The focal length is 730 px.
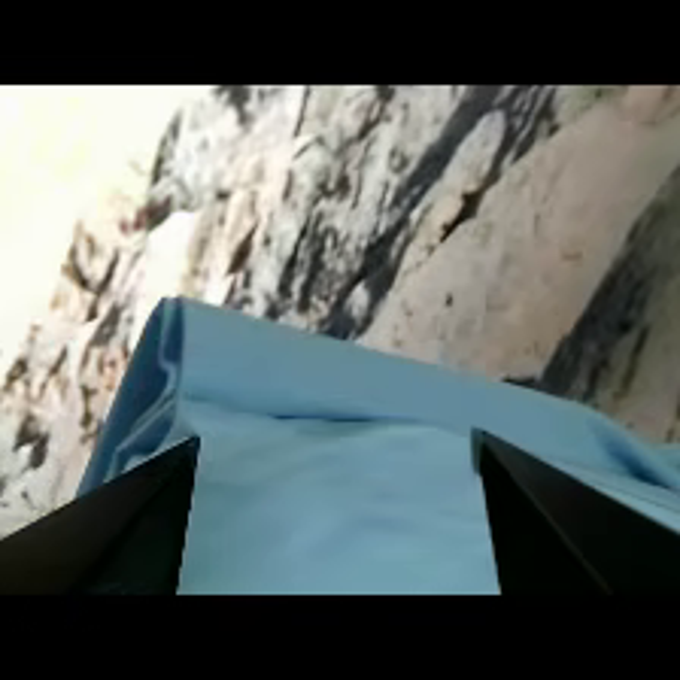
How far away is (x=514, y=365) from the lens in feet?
1.006

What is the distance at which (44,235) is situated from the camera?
0.231 meters

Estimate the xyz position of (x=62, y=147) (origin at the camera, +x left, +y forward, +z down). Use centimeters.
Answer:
(7.9, 22.4, -6.3)

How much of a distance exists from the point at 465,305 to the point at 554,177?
0.197 feet

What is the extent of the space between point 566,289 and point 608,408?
2.54 inches

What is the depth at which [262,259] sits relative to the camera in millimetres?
256

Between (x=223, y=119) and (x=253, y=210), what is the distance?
1.23 inches

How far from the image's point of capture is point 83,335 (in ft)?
0.802

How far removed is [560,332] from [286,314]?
12.2cm

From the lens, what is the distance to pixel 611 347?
320 mm

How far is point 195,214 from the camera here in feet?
0.800

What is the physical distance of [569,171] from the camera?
286mm

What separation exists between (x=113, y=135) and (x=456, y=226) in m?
0.128

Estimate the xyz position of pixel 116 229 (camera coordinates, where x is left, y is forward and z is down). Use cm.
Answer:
(6.5, 23.7, -4.0)

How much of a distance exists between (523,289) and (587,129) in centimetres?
6.6

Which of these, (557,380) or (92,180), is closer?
(92,180)

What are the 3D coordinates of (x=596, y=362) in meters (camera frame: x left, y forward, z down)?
(-0.123, 0.320, 0.005)

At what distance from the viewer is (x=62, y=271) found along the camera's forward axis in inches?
9.29

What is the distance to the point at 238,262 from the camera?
254 millimetres
